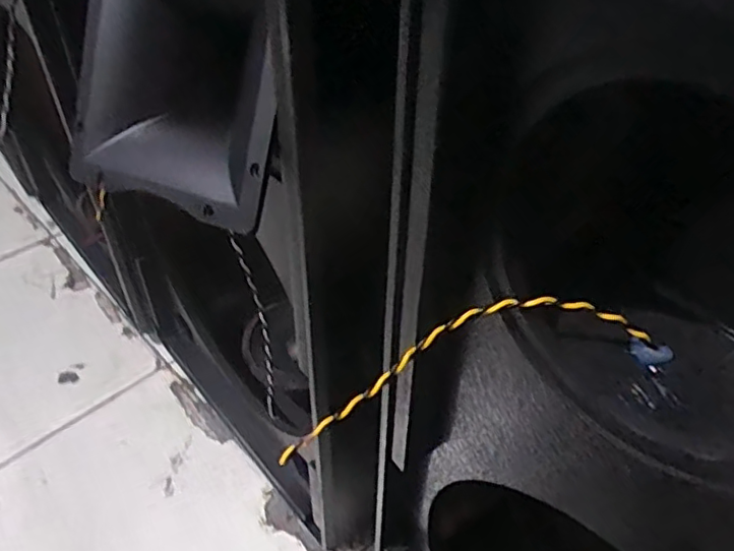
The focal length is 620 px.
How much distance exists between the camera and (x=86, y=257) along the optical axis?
0.992 meters

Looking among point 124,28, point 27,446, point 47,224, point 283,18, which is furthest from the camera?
point 47,224

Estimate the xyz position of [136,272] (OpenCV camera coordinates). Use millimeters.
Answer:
(-328, -4, 881)

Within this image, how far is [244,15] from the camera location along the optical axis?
1.269 ft

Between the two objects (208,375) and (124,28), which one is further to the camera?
(208,375)

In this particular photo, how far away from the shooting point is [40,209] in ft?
3.615

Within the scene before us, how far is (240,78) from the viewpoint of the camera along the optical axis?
407 mm

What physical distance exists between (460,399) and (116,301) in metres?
0.729

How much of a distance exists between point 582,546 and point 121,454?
553mm

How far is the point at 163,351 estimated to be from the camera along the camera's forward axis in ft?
2.967

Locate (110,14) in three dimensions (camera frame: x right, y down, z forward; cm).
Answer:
(-17.5, -17.8, 42.1)

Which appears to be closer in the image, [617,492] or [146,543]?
[617,492]

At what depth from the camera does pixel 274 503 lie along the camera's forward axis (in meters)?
0.754

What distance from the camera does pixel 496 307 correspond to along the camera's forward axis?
0.295 metres

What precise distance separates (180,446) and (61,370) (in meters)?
0.224

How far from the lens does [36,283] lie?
3.231 ft

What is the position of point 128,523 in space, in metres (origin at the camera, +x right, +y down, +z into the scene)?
(-0.285, 0.296, 0.740)

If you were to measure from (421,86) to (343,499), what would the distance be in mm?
567

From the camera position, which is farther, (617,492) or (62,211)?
(62,211)

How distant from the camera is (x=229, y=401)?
844 millimetres

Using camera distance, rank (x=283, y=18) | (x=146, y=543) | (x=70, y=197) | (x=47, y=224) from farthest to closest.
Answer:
1. (x=47, y=224)
2. (x=70, y=197)
3. (x=146, y=543)
4. (x=283, y=18)

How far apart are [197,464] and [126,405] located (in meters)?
0.135

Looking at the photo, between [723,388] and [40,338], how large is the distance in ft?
2.984
